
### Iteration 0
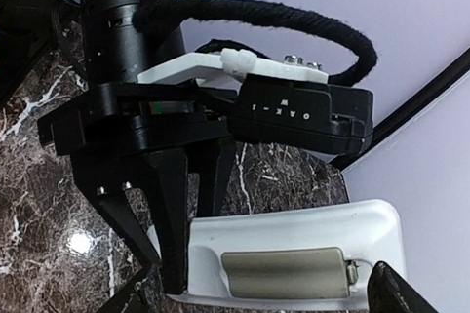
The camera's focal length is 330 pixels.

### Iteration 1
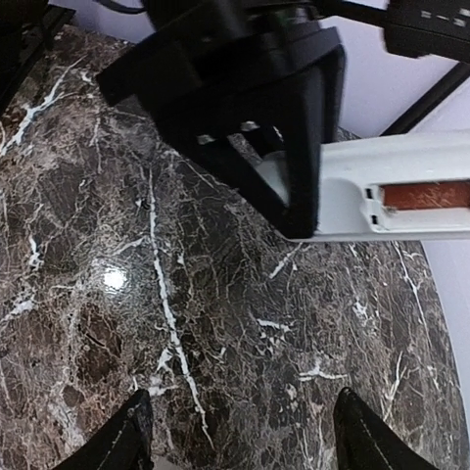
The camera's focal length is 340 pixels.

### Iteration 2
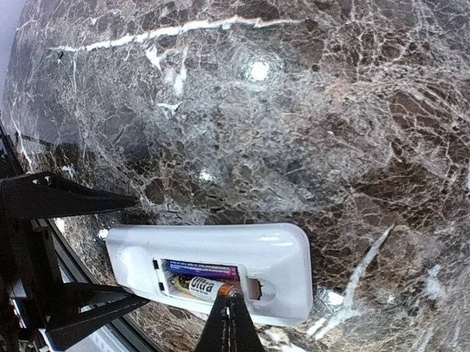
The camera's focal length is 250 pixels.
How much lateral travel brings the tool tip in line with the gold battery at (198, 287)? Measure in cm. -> 1.5 cm to the left.
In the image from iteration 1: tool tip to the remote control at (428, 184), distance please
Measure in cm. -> 10.8 cm.
